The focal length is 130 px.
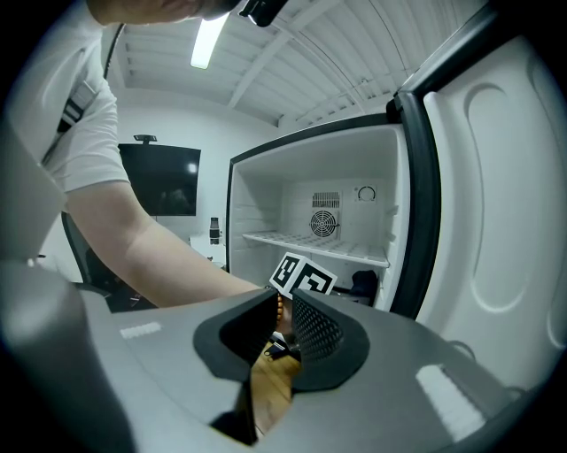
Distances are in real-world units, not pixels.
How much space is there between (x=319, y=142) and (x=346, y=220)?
0.242 m

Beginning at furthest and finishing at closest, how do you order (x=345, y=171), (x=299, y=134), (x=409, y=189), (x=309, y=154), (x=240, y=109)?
(x=240, y=109)
(x=345, y=171)
(x=309, y=154)
(x=299, y=134)
(x=409, y=189)

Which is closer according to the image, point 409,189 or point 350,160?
point 409,189

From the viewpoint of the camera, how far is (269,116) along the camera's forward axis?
2072 mm

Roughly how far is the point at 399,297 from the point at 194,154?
5.622 ft

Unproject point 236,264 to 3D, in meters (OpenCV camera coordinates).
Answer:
(-0.150, 0.118, 0.371)

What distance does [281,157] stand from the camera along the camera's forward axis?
0.887ft

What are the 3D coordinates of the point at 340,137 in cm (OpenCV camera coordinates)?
(8.1, -13.3, 17.7)

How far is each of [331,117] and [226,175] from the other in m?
2.069

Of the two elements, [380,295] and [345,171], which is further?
[345,171]

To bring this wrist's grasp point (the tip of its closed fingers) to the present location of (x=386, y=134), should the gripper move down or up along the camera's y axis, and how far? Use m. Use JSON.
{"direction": "up", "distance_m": 0.179}

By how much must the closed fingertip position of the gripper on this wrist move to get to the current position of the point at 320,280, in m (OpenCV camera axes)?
(0.056, 0.031, 0.082)

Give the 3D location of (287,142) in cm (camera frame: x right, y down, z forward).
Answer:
(0.0, -15.3, 22.9)

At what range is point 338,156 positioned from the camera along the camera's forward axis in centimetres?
23.8

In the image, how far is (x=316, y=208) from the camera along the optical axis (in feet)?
1.389

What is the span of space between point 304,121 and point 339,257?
292.8 centimetres

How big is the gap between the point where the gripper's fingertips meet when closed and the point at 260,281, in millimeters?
386

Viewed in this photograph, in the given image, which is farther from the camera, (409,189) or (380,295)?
(380,295)

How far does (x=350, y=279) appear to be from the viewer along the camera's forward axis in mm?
361

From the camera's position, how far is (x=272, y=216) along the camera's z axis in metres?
0.476

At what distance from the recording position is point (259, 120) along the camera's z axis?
1.951 m

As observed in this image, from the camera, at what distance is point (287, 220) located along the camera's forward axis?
49.2 cm

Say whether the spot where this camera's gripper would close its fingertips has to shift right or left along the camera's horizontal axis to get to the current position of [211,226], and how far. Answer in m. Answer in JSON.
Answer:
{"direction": "left", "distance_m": 0.694}

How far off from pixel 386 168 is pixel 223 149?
2.039 metres

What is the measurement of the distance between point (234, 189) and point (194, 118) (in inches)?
79.61

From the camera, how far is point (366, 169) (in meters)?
0.275

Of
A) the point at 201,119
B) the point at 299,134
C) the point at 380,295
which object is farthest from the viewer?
the point at 201,119
